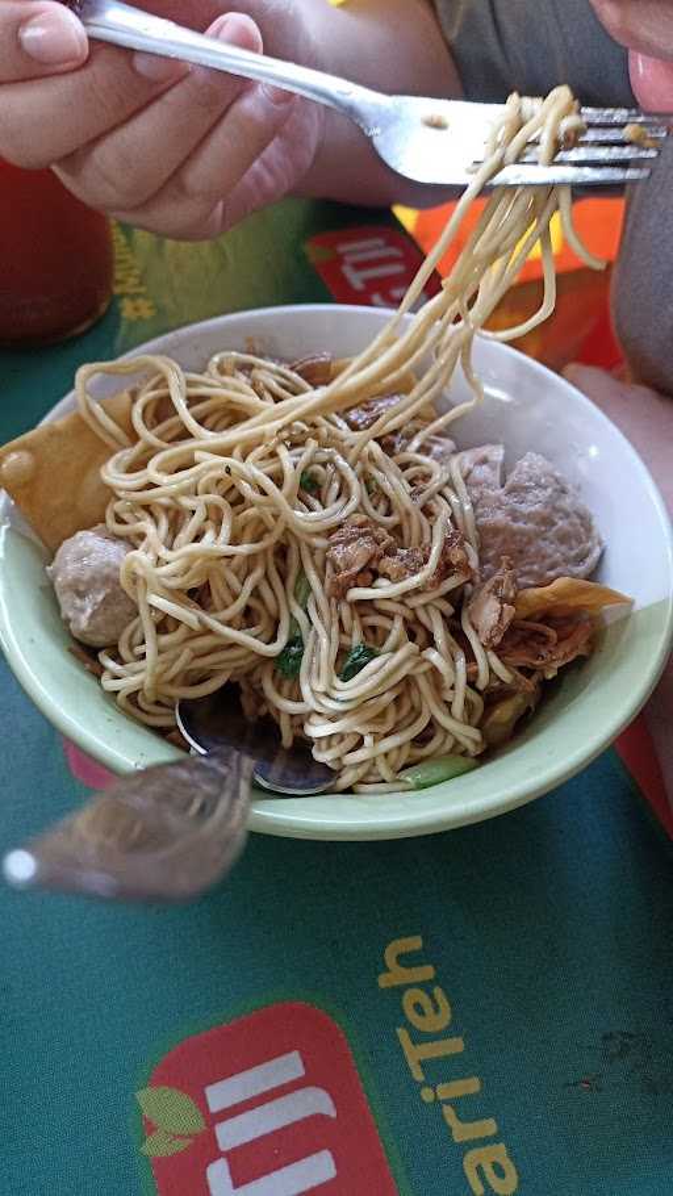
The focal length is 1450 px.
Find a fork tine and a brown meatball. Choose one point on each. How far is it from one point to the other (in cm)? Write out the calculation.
Fork tine: pixel (567, 175), depth ≈ 35.0 cm
Brown meatball: pixel (92, 586), depth ≈ 37.5 cm
Difference in the image plane ≈ 15.5 cm
Depth difference = 37.5 - 35.0 = 2.5 cm
Straight-line distance = √(difference in the image plane² + depth difference²) = √(15.5² + 2.5²) = 15.7 cm
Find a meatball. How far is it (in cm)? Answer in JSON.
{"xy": [530, 519], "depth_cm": 39.3}
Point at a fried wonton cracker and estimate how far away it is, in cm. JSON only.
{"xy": [567, 598], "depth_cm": 36.9}
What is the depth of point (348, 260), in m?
0.52
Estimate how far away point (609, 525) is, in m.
0.40
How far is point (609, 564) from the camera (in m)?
0.39
